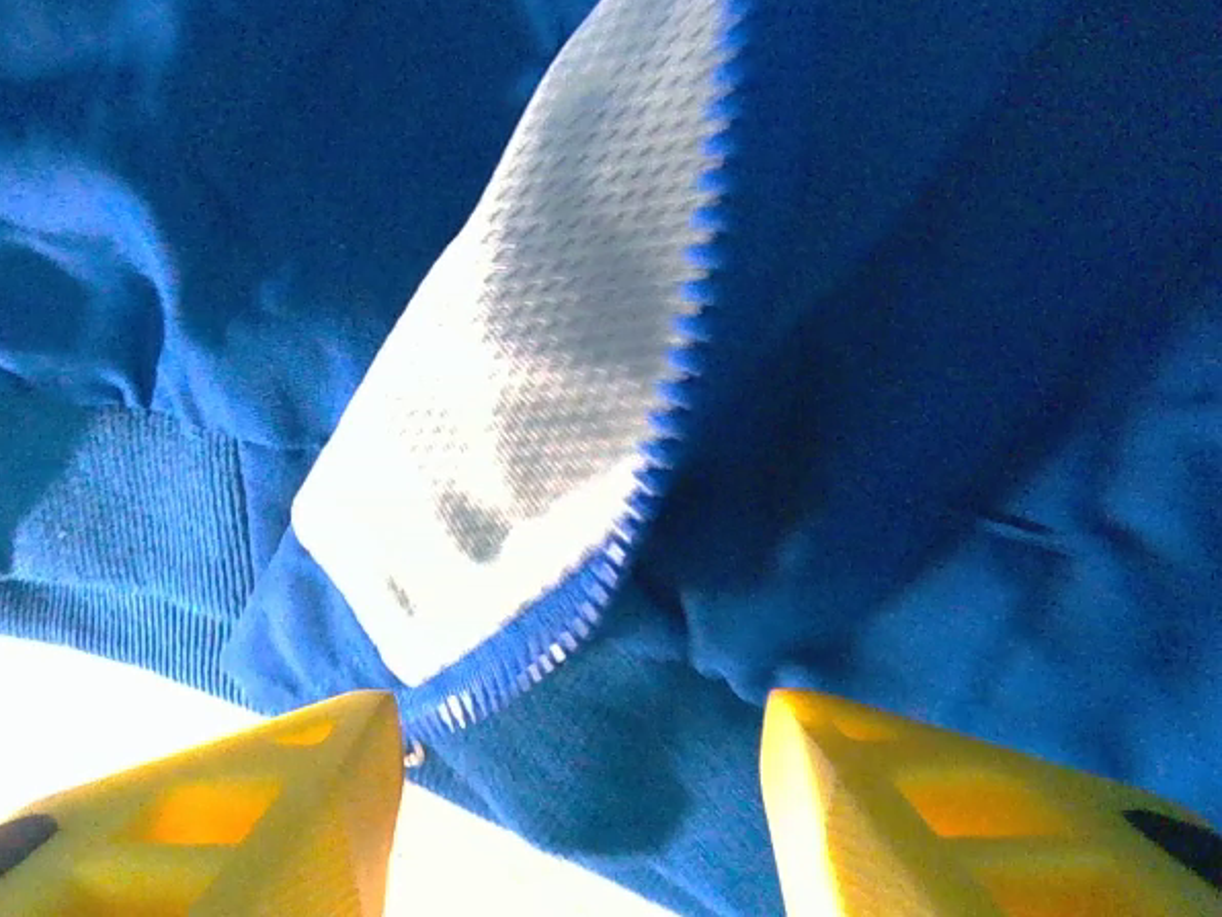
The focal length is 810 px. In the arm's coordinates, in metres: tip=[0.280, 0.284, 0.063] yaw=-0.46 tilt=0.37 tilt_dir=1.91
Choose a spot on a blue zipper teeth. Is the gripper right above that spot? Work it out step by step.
Blue zipper teeth: at (491, 690)
Where the gripper would land: (632, 625)
Offset right in the image ≈ -0.022 m
Offset up in the image ≈ -0.011 m
Image right, in the arm's axes = (cos(yaw), sin(yaw)) = (cos(-0.46), sin(-0.46)) = (0.896, -0.444)
Image up, in the arm's axes = (-sin(yaw), cos(yaw)) = (0.444, 0.896)
Move = offset right * image right + offset up * image up = -0.022 * (0.896, -0.444) + (-0.011) * (0.444, 0.896) = (-0.025, 0.000) m
Goal = tip + move = (0.280, 0.284) + (-0.025, 0.000) = (0.255, 0.284) m
Length of the move = sqrt((-0.025)^2 + 0.000^2) = 0.025 m
Lined up (within 0.02 m)? 0.025 >= 0.02, so no
